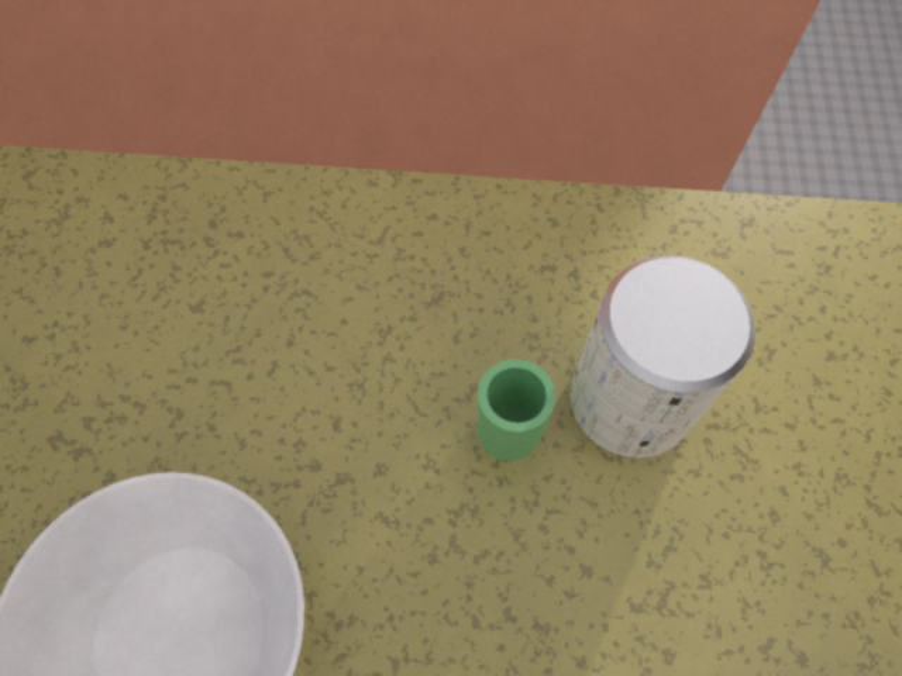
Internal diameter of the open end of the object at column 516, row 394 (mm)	31mm
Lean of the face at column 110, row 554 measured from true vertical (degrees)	29 deg
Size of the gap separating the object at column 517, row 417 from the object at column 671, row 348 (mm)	19mm
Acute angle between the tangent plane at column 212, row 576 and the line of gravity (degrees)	90 deg
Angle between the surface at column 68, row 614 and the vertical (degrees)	29 deg
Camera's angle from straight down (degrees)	26 deg
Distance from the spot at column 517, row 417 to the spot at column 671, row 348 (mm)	124mm
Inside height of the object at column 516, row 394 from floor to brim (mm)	54mm
